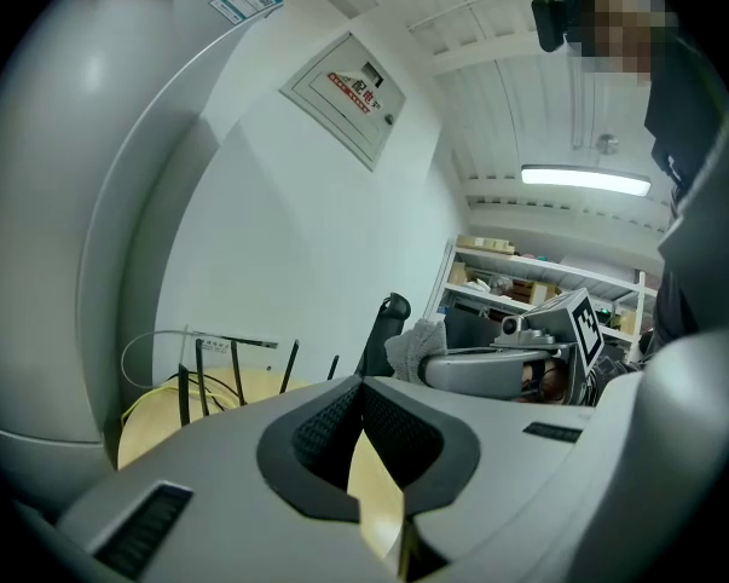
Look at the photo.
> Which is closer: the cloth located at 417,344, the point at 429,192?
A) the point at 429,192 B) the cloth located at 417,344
B) the cloth located at 417,344
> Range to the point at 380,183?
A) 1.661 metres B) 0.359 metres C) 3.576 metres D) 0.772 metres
D) 0.772 metres
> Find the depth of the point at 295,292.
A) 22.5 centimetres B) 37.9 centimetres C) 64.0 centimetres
C) 64.0 centimetres
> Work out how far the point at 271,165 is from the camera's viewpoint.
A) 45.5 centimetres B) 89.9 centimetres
A) 45.5 centimetres
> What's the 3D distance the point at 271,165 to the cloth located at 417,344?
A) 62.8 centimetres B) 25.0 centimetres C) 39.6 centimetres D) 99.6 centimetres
A) 62.8 centimetres
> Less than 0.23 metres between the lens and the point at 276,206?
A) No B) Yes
A) No
